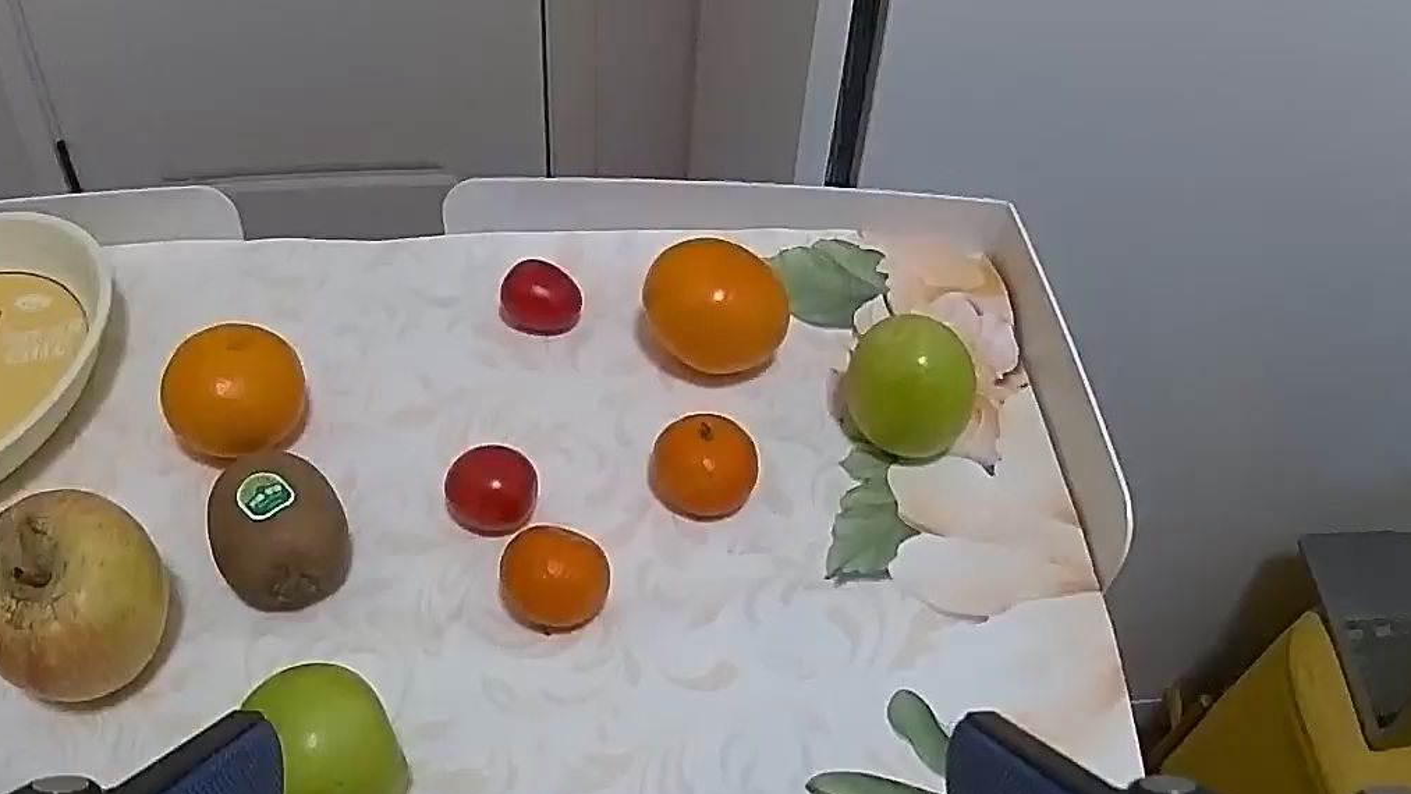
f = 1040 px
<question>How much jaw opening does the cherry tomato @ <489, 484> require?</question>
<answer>Maybe 0.033 m.</answer>
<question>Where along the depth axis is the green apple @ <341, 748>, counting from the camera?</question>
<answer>Somewhere near 0.278 m.</answer>
